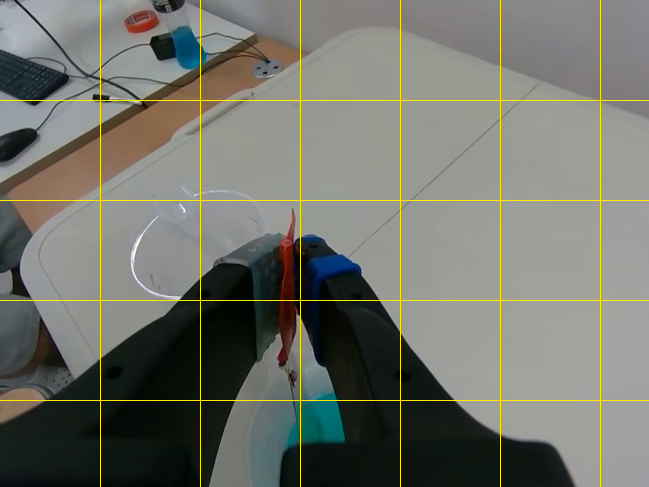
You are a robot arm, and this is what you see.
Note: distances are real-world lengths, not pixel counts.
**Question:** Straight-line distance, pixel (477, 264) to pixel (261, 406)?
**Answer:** 8.0 in.

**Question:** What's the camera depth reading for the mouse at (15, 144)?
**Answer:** 33.2 in.

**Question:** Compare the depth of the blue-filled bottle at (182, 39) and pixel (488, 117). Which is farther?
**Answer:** The blue-filled bottle at (182, 39).

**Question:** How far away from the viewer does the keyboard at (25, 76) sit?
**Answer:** 39.9 in.

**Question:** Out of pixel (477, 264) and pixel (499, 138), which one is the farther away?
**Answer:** Pixel (499, 138).

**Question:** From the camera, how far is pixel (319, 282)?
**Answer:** 4.0 in.

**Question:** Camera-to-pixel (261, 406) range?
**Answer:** 11.2 in.

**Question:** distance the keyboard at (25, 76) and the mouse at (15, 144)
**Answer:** 11.7 in.

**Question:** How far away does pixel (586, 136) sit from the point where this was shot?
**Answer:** 15.5 in.

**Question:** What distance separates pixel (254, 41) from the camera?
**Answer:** 40.1 in.

